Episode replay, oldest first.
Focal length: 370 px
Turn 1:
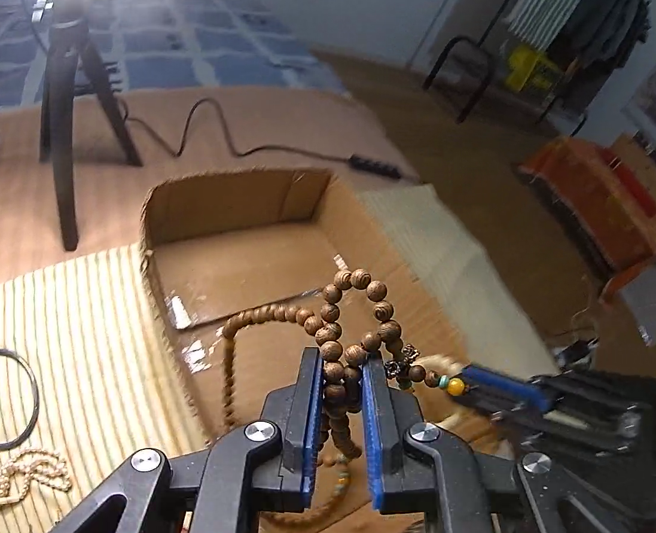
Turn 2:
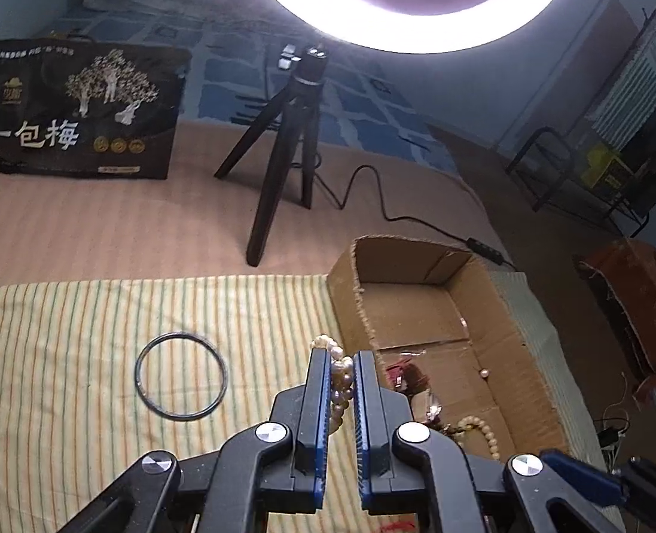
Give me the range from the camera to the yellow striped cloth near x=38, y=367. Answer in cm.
roughly 19.9 cm

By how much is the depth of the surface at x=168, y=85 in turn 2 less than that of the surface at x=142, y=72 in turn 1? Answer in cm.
15.3 cm

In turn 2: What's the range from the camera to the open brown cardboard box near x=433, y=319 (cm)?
roughly 38.0 cm

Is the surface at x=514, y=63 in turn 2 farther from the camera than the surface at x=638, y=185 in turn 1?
yes

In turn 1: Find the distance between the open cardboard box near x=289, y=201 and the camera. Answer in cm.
roughly 31.5 cm

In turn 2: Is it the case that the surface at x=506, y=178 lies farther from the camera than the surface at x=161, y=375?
yes

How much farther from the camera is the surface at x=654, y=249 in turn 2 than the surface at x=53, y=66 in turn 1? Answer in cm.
125.5 cm

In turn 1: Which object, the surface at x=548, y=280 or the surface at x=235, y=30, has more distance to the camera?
the surface at x=548, y=280

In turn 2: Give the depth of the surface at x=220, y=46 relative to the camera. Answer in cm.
roughly 71.3 cm

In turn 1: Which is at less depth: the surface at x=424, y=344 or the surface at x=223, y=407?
the surface at x=223, y=407

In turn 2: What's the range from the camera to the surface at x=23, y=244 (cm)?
roughly 24.9 cm

